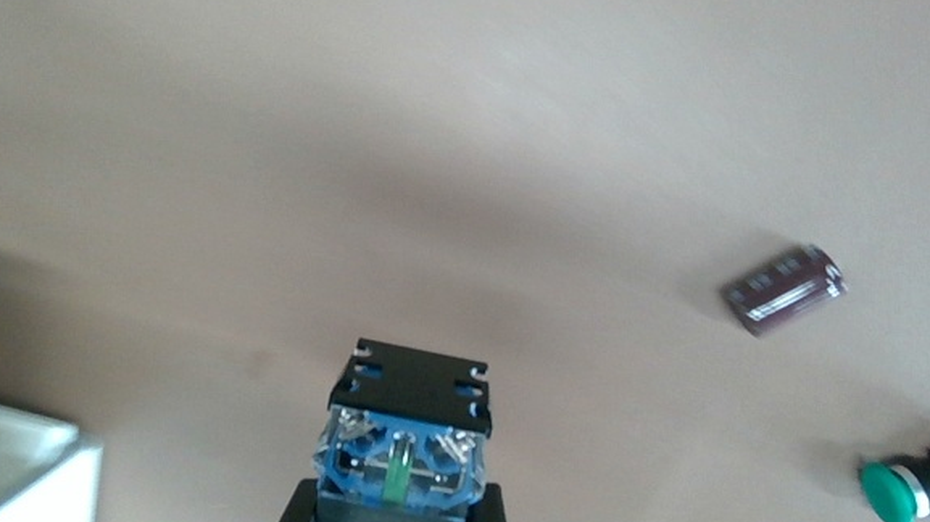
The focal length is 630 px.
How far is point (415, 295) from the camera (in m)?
0.373
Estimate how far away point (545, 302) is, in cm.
36.7
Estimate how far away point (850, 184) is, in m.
0.334
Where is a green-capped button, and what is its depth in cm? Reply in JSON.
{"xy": [885, 488], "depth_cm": 35.8}
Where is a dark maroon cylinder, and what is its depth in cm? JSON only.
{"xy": [803, 279], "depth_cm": 32.8}
